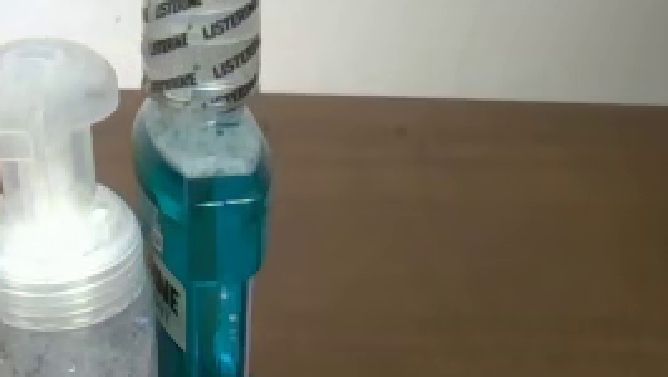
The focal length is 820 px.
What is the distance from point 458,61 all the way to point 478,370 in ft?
1.033

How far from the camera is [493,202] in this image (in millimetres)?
493

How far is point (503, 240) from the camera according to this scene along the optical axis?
0.455 metres

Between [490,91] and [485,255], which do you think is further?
[490,91]

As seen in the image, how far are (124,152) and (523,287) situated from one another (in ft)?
0.834

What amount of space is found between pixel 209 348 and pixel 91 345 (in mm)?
60

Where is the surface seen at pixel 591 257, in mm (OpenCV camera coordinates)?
(135, 38, 447)

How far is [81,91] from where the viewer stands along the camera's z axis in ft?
0.560

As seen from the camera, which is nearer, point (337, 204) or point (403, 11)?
point (337, 204)

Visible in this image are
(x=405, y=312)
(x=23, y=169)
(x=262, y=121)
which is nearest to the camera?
(x=23, y=169)

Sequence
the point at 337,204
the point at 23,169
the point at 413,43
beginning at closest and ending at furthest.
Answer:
the point at 23,169 < the point at 337,204 < the point at 413,43

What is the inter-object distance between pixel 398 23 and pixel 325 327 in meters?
0.295

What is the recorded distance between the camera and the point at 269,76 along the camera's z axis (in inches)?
23.98

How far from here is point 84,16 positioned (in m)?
0.572

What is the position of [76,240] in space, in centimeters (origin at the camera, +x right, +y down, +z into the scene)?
(-5.8, 1.1, 17.7)

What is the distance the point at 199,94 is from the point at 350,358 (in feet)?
0.580

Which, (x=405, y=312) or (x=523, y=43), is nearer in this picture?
(x=405, y=312)

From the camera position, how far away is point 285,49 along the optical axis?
600mm

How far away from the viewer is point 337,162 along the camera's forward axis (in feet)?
1.717

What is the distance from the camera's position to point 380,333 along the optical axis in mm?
372

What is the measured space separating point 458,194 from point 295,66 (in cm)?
17.6

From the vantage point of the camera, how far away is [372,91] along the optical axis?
62.3 cm

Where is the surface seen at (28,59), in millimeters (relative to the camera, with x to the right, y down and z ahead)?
(-66, -28, 173)
